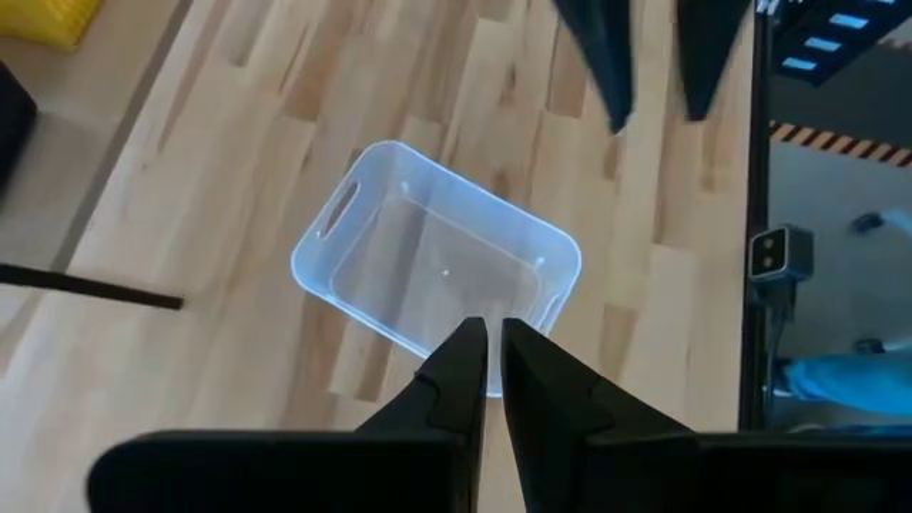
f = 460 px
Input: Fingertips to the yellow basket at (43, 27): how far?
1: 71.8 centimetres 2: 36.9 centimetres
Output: 2
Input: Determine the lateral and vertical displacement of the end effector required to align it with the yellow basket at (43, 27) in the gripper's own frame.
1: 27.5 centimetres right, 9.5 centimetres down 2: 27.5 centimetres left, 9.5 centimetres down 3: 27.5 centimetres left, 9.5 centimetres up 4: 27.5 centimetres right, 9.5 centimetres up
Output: 3
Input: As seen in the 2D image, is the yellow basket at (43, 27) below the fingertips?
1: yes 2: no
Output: 2
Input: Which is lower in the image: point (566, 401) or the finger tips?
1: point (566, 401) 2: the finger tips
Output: 1
